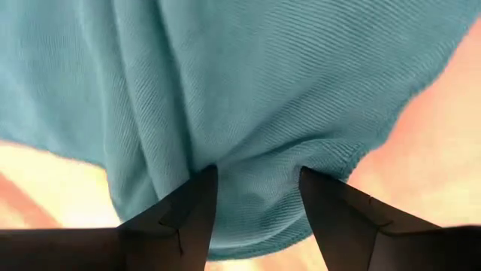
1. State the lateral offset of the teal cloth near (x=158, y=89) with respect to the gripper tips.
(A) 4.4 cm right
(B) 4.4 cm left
B
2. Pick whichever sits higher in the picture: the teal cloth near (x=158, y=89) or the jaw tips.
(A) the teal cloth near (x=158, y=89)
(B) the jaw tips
A
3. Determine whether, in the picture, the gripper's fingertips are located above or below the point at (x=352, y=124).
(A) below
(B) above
A
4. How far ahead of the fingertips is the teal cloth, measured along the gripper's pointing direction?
0.5 cm
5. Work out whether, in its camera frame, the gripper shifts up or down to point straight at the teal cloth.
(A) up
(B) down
A
